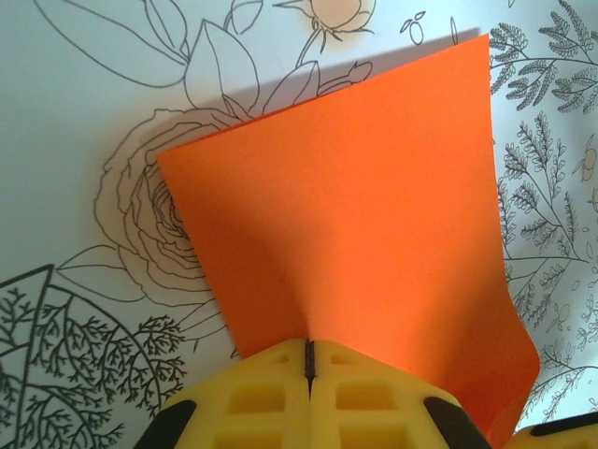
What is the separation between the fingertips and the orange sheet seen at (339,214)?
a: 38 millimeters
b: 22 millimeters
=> a
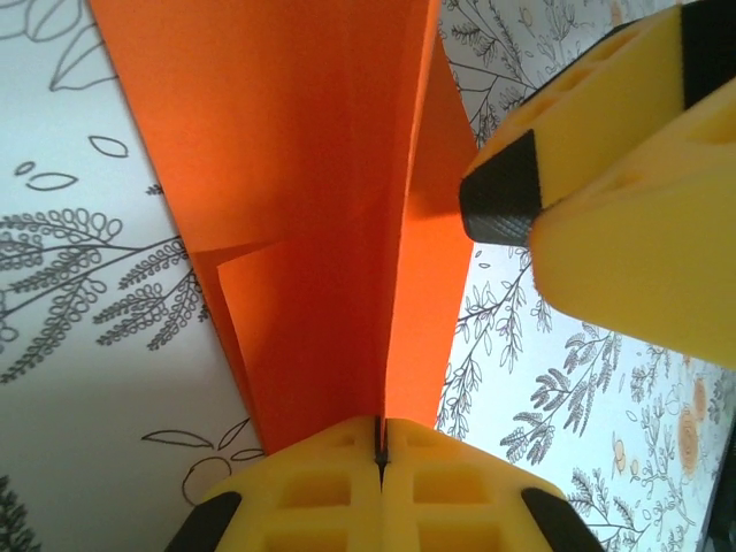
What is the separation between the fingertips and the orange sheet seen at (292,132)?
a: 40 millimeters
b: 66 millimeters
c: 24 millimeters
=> b
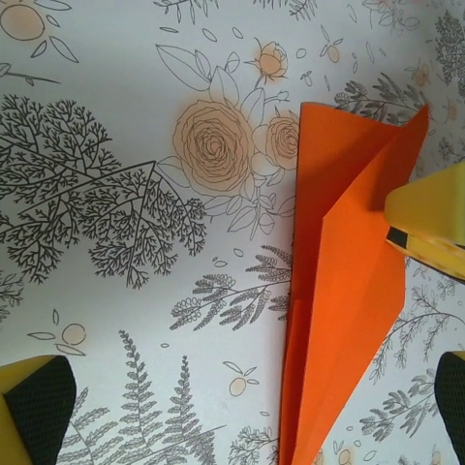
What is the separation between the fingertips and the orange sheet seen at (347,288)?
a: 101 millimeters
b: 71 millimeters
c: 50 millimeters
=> a
